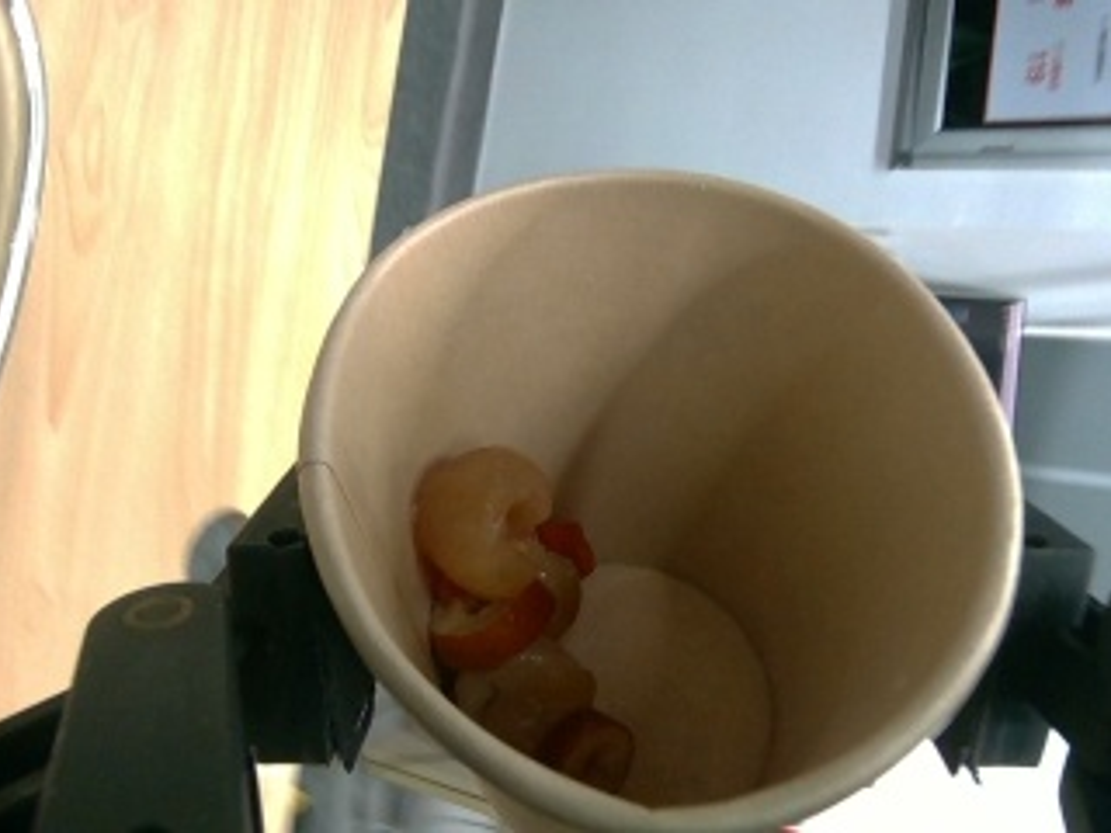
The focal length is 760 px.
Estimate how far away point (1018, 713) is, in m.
0.077
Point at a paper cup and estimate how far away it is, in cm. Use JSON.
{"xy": [650, 327], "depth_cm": 11.8}
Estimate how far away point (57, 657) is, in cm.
31.6
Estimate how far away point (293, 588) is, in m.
0.073
